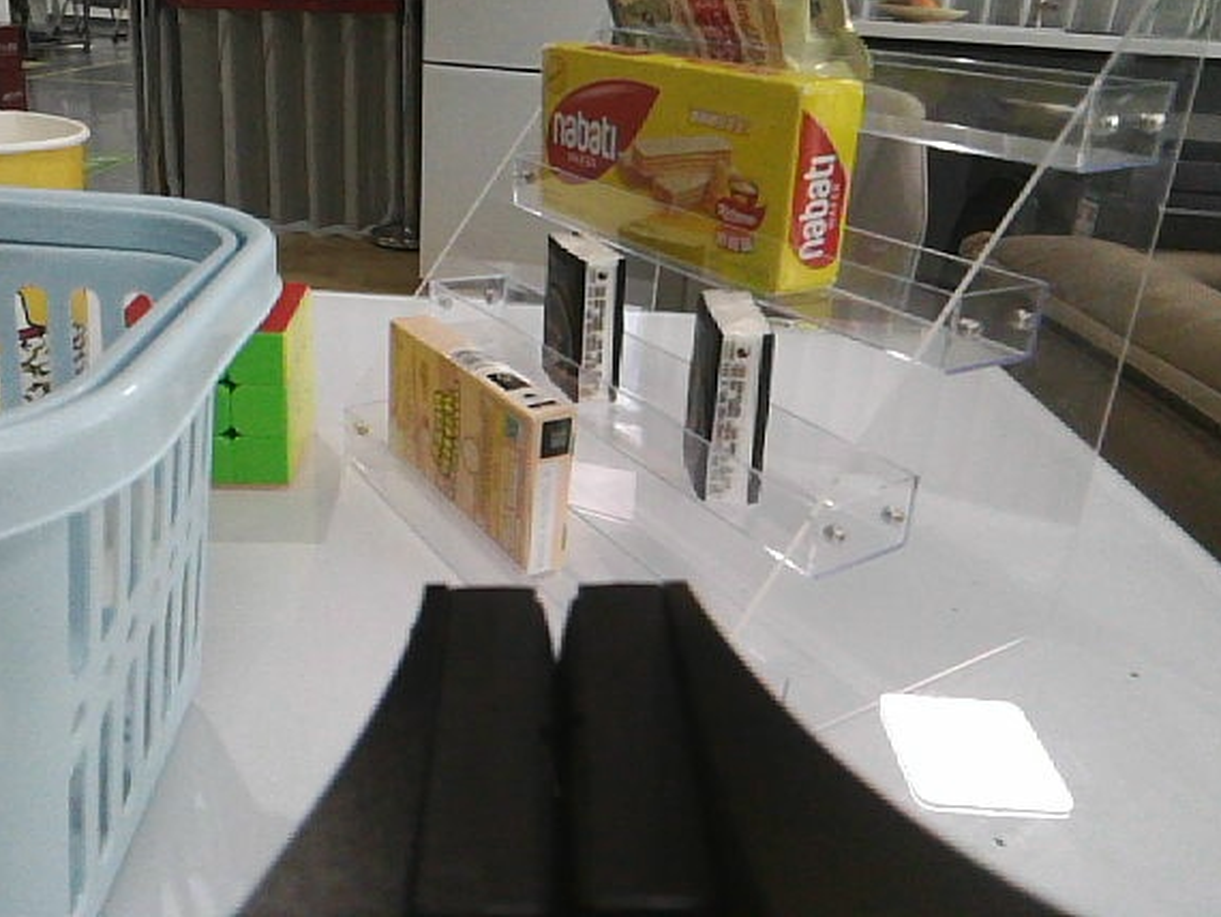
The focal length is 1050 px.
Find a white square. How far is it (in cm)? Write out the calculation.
Position in the image: (973, 755)
Edge pixels: (892, 749), (1054, 763)
Span in the image = sqrt((1054 - 892)^2 + (763 - 749)^2) = 163 px
True span ≈ 6.2 cm
Distance = focal length * true span / span in the image = 1050 * 6.2 / 163 = 39.9 cm
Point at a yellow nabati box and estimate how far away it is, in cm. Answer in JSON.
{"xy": [705, 157], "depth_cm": 48.1}
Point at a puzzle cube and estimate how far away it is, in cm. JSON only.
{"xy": [262, 384], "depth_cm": 55.3}
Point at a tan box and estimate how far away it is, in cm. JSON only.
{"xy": [478, 433], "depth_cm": 51.6}
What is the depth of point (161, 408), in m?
0.232
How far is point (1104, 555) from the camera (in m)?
0.563
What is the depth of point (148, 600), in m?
0.307
